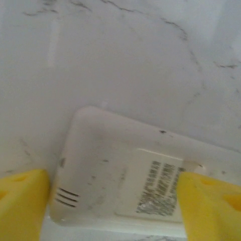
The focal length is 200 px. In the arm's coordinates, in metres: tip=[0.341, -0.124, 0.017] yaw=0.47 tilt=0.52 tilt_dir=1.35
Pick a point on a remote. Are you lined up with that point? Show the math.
Remote: at (102, 145)
Going straight down, the gripper lands at: (113, 180)
Offset right in the image ≈ -0.009 m
Offset up in the image ≈ 0.020 m
Image right, in the arm's axes = (cos(yaw), sin(yaw)) = (cos(0.47), sin(0.47)) = (0.892, 0.453)
Image up, in the arm's axes = (-sin(yaw), cos(yaw)) = (-0.453, 0.892)
Move = offset right * image right + offset up * image up = -0.009 * (0.892, 0.453) + 0.020 * (-0.453, 0.892) = (-0.017, 0.014) m
Goal = tip + move = (0.341, -0.124) + (-0.017, 0.014) = (0.324, -0.110) m
Distance to move = sqrt((-0.017)^2 + 0.014^2) = 0.022 m
Lined up (within 0.02 m)? 0.022 >= 0.02, so no
